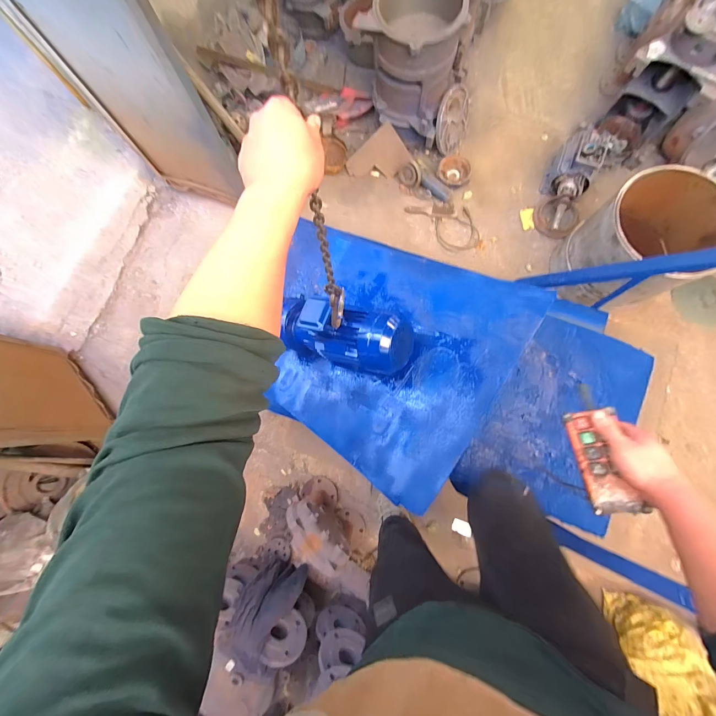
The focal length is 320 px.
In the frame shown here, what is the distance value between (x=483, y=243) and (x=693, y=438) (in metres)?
1.202

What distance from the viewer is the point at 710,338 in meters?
1.365

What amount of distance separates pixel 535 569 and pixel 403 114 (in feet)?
5.669

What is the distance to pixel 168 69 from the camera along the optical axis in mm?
992

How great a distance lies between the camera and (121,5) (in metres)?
0.857

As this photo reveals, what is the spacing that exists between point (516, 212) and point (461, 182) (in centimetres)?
30.3

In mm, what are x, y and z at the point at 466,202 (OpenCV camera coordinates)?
(533, -759, 1572)

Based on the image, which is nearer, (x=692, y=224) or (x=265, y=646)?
(x=265, y=646)

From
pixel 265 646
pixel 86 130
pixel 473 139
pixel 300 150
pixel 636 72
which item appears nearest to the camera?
pixel 300 150

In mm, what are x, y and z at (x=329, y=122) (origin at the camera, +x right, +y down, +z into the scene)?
(-143, -1166, 1589)

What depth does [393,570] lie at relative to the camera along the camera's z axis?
757 mm

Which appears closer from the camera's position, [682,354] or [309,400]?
[309,400]

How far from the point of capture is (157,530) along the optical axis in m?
0.196

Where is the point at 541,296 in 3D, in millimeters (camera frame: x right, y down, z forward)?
(511, -171, 893)

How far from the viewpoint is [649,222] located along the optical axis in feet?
4.264

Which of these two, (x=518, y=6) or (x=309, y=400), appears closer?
(x=309, y=400)

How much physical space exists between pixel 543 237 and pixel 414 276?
2.627 feet

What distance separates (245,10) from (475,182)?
130.4 centimetres

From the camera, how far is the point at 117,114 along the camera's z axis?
131.9 centimetres

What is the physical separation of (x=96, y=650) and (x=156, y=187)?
204.7 centimetres

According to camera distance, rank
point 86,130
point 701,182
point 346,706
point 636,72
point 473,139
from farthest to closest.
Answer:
point 86,130 → point 473,139 → point 636,72 → point 701,182 → point 346,706

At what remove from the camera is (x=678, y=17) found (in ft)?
4.123

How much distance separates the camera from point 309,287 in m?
1.352
